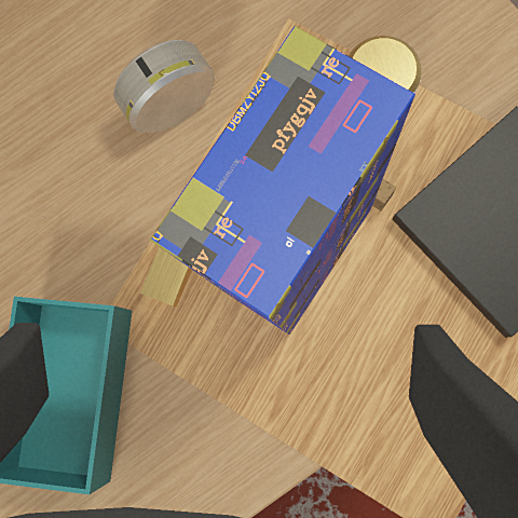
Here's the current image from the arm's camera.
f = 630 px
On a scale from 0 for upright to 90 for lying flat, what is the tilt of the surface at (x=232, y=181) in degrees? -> About 90 deg
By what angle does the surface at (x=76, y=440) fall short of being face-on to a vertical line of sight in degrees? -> About 0 deg
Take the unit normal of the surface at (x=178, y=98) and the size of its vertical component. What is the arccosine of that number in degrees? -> About 90 deg
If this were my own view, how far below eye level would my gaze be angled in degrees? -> About 80 deg
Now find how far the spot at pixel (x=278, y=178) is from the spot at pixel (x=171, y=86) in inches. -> About 9.6 inches
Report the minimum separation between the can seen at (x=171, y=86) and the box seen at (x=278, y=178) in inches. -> About 4.1 inches
